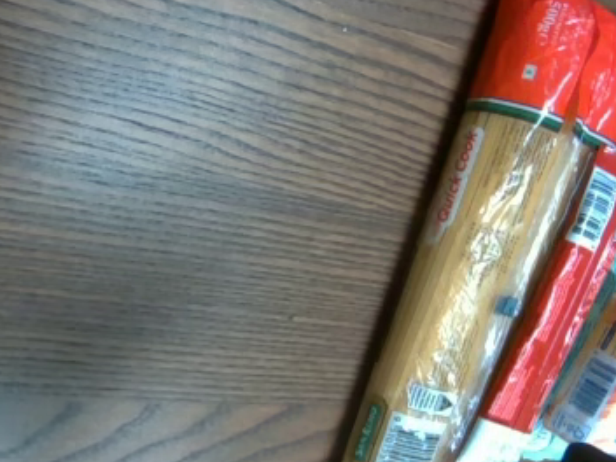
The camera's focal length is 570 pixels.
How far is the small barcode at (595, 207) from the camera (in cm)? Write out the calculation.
True span ≈ 3.2 cm
Edge pixels: (581, 246), (609, 174)
Apparent span = √((609 - 581)² + (246 - 174)²) = 77 px
Depth = focal length × true span / apparent span = 570 × 3.2 / 77 = 23.7 cm
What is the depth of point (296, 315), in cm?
24.4
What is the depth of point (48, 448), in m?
0.217
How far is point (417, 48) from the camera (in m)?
0.235
